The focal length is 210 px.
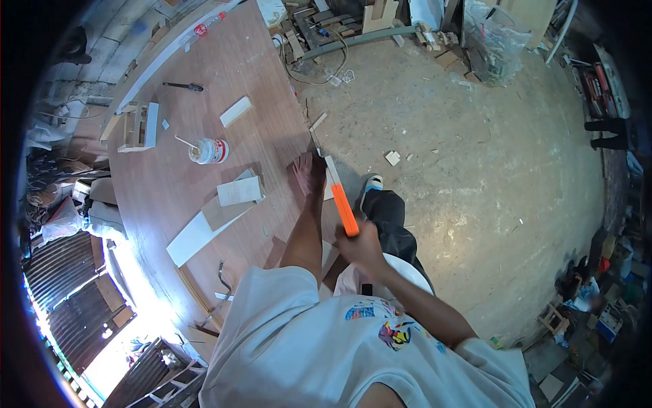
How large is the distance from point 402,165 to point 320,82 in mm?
799

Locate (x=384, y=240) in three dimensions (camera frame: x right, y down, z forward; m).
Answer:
(0.111, 0.070, 0.488)

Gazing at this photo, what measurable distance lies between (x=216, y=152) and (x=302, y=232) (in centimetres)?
39.6

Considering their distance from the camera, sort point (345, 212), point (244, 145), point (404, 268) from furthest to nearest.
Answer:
1. point (244, 145)
2. point (404, 268)
3. point (345, 212)

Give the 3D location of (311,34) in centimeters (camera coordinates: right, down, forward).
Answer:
(-18.7, -125.9, 108.5)

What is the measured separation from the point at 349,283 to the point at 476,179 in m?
1.38

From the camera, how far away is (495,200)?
52.67 inches

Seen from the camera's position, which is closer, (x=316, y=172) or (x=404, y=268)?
(x=404, y=268)

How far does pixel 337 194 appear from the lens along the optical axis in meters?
0.40

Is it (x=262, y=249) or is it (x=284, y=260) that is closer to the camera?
(x=284, y=260)

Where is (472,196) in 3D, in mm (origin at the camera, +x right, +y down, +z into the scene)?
(1024, -111, 1341)

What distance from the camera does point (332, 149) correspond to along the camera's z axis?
1304 millimetres

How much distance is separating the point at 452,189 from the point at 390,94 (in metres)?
0.79

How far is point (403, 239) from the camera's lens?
1.735 ft

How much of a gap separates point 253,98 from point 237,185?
11.30 inches

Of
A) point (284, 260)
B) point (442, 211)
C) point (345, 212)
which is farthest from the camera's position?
point (442, 211)

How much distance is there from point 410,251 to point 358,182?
89.6cm

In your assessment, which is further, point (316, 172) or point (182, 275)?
point (182, 275)

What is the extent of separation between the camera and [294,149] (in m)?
0.59

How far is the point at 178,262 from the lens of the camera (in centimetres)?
70.8

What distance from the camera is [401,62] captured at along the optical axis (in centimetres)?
113.3

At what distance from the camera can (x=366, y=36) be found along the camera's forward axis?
107.5 centimetres

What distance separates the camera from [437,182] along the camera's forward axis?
132.1 centimetres
